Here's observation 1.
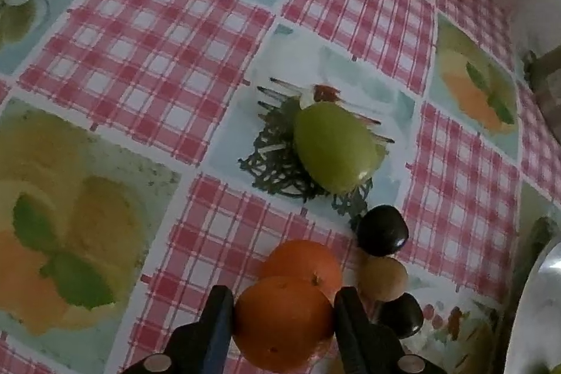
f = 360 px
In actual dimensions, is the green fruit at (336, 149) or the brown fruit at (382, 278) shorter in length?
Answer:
the brown fruit
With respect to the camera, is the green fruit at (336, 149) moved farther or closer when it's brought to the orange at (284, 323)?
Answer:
closer
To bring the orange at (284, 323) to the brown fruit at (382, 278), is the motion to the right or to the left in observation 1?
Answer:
right
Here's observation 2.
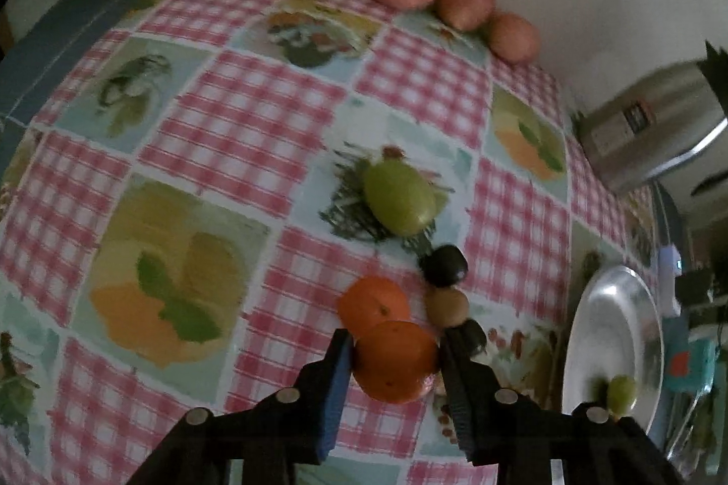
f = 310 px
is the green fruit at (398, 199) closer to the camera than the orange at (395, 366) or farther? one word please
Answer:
farther
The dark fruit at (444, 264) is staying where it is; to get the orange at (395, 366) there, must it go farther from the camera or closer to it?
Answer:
farther
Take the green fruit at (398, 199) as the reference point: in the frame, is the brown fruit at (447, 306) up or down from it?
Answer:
down
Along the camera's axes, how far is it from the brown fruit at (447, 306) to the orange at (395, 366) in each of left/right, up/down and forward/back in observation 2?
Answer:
3 cm to the left, 1 cm down, 8 cm back
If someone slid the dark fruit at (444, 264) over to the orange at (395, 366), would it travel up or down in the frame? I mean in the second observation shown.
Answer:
down
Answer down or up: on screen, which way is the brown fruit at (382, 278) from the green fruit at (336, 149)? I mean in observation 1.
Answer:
down
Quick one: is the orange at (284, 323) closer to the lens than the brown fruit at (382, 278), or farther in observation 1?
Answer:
closer
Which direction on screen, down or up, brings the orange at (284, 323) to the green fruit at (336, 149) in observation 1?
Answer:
up
